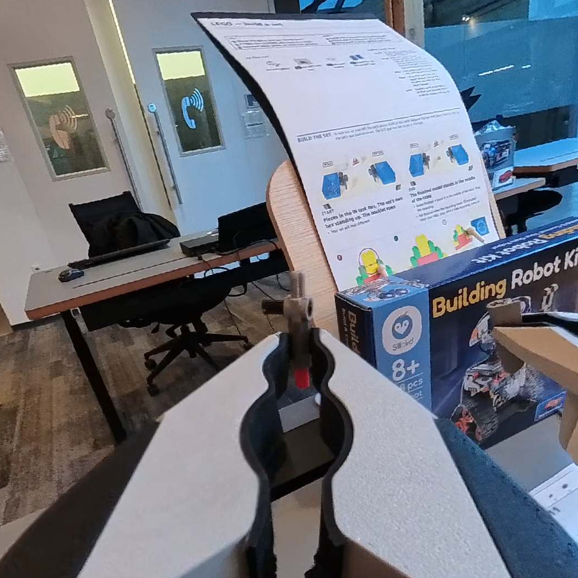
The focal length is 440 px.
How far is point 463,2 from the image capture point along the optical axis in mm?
5147

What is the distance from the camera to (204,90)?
4566 millimetres

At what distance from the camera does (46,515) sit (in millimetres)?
70

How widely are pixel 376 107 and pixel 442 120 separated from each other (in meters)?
0.100

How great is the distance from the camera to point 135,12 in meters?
4.235

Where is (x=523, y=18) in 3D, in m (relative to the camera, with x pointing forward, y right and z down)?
(5.453, 2.579, -2.802)

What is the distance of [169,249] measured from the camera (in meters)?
2.069

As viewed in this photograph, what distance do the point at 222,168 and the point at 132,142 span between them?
84.5 cm

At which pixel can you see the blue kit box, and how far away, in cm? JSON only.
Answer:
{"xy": [458, 333], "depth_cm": 42.0}

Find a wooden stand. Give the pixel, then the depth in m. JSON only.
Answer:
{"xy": [295, 225], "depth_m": 0.483}

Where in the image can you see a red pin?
(300, 377)

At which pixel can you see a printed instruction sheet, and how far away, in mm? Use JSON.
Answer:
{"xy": [376, 145], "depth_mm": 548}

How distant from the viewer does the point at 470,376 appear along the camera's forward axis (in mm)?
440

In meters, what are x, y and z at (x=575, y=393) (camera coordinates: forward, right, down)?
(0.180, 0.123, 0.047)

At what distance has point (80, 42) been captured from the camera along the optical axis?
4.053m

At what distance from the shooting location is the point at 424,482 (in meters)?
0.074
